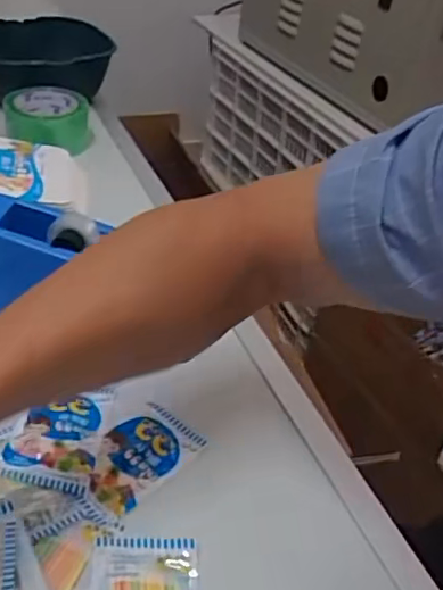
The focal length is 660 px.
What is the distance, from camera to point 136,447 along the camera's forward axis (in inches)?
18.60

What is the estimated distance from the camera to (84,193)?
0.802m

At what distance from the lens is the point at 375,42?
1050mm

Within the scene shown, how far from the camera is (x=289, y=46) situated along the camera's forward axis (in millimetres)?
1289

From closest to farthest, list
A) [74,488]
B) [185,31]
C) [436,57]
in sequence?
[74,488], [436,57], [185,31]

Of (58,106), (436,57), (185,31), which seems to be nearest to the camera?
(58,106)

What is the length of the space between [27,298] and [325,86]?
1035mm

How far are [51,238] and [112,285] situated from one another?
0.713 ft

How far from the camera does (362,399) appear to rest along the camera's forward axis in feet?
3.487

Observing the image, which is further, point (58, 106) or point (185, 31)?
point (185, 31)

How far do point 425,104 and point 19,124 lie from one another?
64.2 centimetres

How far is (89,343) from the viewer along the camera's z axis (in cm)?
33.2

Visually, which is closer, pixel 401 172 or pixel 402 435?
pixel 401 172

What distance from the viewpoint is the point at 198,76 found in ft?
6.381

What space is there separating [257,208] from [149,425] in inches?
8.29

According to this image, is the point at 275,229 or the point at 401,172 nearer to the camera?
the point at 401,172

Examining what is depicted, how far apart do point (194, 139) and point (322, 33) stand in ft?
3.411

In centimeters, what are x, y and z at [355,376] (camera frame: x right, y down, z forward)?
(21.2, 13.0, 106.7)

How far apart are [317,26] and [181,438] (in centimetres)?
101.0

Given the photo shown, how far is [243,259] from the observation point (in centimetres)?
36.2

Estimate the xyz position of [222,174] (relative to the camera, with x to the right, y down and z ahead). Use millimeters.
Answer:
(1, -293, 1606)

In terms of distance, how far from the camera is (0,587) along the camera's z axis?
1.156 ft

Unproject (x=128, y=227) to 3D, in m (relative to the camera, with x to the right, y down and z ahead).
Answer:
(-0.052, -0.037, 0.365)
